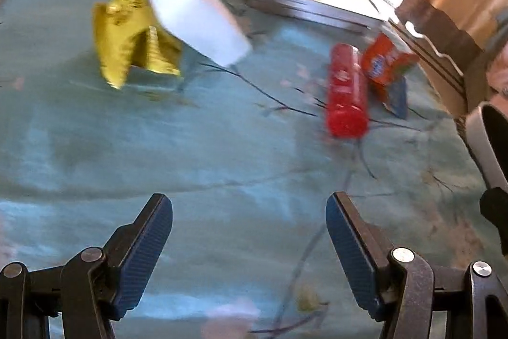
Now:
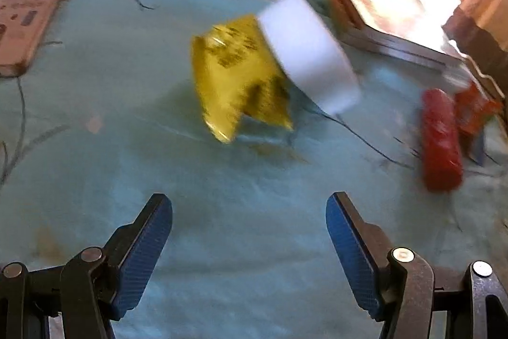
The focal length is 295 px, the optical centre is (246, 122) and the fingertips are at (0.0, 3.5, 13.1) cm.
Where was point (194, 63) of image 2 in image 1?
[95, 25]
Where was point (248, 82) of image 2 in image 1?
[132, 35]
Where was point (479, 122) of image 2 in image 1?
[392, 74]
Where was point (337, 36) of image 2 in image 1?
[243, 1]
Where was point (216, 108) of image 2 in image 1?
[110, 60]
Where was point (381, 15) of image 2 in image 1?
out of view
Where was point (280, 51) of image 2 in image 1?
[160, 7]
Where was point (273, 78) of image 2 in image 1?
[154, 31]
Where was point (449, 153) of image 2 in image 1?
[351, 98]
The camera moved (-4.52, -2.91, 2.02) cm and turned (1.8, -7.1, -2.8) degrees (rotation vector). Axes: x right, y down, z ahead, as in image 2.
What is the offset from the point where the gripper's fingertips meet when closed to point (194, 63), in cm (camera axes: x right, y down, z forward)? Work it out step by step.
Same point in image 1: (95, 25)
Lens distortion: too large to triangulate
Estimated depth ~ 15.8 cm
Right of the camera ~ -2.9 cm
Down from the camera ~ -3.3 cm
From the fingertips = (right, down, depth) - fingertips = (-2.9, -3.3, 15.8) - (0.0, 3.5, 13.1) = (-2.9, -6.8, 2.7) cm
Would the fingertips close on that exact spot? no
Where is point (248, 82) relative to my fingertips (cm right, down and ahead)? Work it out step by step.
Same point in image 1: (132, 35)
Lens distortion: too large to triangulate
Estimated depth ~ 14.6 cm
Right of the camera = (x - centre x) * depth / focal length = (248 - 246) * 14.6 / 295 = 0.1 cm
Down from the camera = (y - centre y) * depth / focal length = (82 - 122) * 14.6 / 295 = -2.0 cm
From the fingertips = (right, down, depth) - fingertips = (0.1, -2.0, 14.6) - (0.0, 3.5, 13.1) = (0.1, -5.5, 1.5) cm
Would the fingertips close on that exact spot? no
